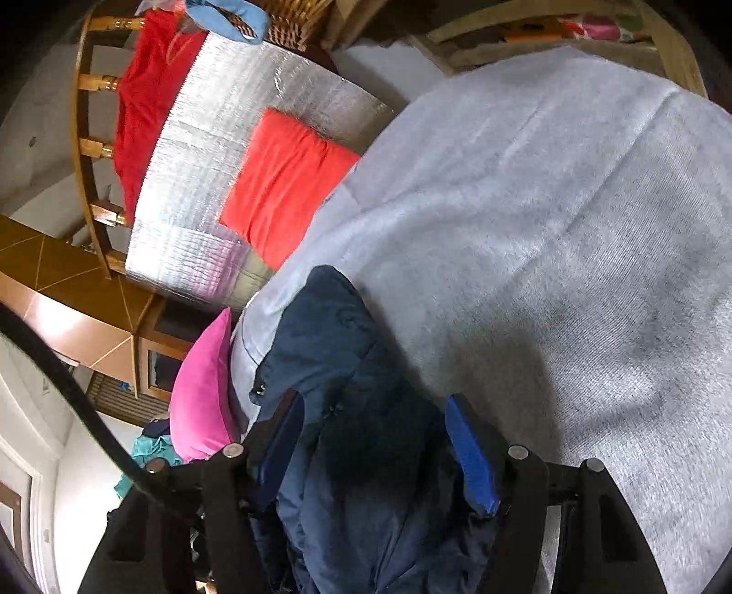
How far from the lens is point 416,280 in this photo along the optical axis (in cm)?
25.7

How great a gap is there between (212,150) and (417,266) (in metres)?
0.81

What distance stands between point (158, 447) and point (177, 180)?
0.98 m

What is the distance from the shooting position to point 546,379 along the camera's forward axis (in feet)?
0.44

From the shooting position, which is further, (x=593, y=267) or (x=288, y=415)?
(x=593, y=267)

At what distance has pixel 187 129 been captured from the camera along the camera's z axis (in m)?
0.57

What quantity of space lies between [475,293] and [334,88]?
0.79 metres

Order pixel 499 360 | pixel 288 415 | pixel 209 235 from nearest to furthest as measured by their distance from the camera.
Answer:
pixel 288 415 < pixel 499 360 < pixel 209 235

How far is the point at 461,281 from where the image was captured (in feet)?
0.69

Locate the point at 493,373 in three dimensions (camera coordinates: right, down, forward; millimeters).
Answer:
(79, 33, 167)

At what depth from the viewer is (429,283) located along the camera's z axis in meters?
0.24

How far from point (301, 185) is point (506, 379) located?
26.08 inches

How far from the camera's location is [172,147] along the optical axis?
0.59 m

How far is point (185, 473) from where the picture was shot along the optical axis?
0.07 meters

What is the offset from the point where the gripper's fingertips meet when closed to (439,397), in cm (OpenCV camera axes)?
(4.9, 1.9, 6.8)

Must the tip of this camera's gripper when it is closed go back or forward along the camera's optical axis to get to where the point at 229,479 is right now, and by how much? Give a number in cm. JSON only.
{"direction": "back", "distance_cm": 6.6}

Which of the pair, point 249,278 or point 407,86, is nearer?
point 407,86

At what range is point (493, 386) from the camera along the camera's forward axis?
0.539 ft

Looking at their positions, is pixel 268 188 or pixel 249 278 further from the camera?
pixel 249 278

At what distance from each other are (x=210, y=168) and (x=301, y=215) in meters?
0.40

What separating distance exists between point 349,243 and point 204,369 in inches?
19.63

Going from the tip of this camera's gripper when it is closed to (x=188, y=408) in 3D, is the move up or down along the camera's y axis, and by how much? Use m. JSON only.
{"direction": "down", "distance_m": 0.182}

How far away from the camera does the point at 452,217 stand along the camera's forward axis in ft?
0.77

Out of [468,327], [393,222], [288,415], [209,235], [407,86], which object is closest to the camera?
[288,415]

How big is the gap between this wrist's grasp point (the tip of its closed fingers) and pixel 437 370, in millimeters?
92

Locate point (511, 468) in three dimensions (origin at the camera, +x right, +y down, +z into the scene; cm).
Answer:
(4.3, 4.5, 7.0)

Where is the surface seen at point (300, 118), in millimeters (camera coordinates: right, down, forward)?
(-207, -599, 650)
